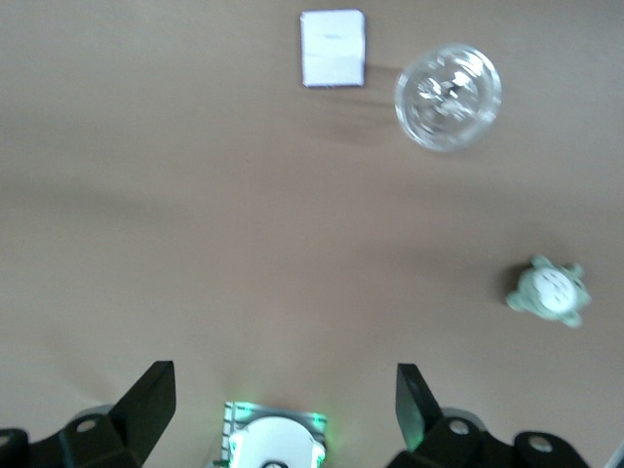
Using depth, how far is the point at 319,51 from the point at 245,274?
roughly 35 centimetres

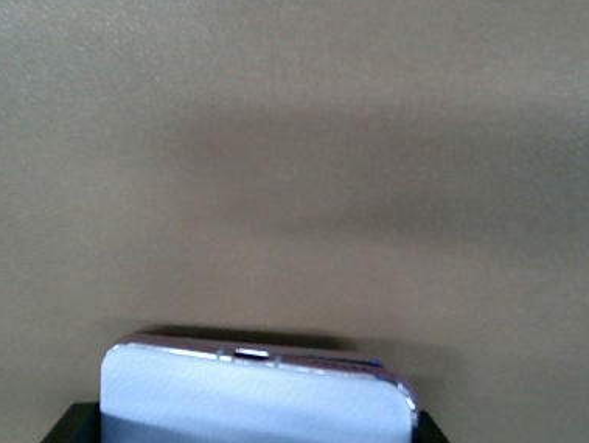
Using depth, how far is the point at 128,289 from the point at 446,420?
roughly 9 centimetres

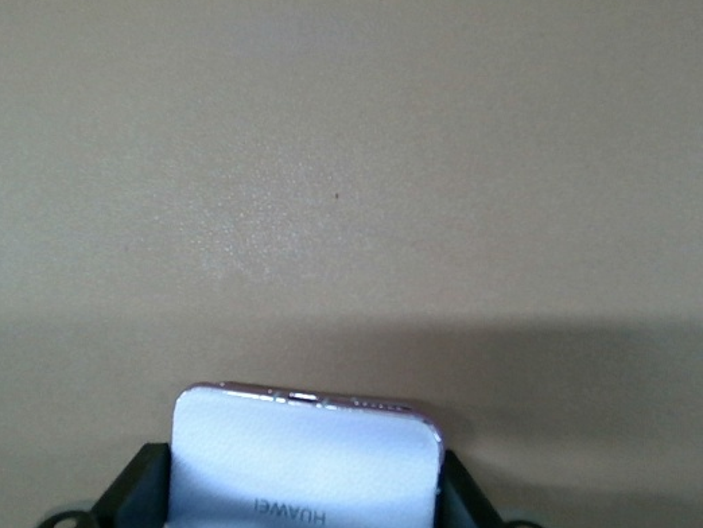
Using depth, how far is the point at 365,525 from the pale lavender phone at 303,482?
roughly 2 centimetres

